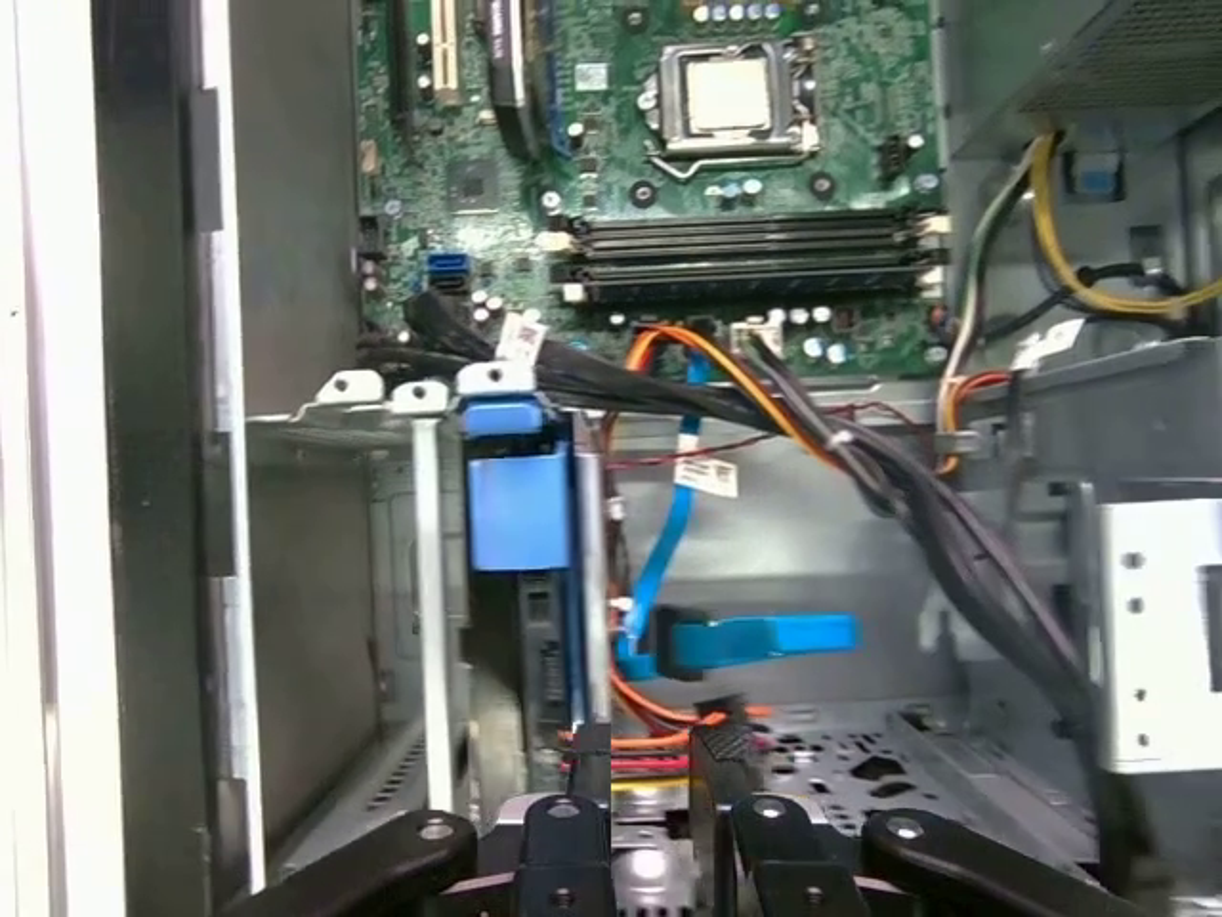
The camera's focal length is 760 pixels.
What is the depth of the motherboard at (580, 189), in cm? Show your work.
Real span: about 24.5 cm
Edge pixels: (359, 189), (942, 189)
Span in pixels = 942 - 359 = 583 px
Distance = focal length * real span / span in pixels = 760 * 24.5 / 583 = 31.9 cm
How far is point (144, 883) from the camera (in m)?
0.16
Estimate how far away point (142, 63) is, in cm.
16.1
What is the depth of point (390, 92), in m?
0.31
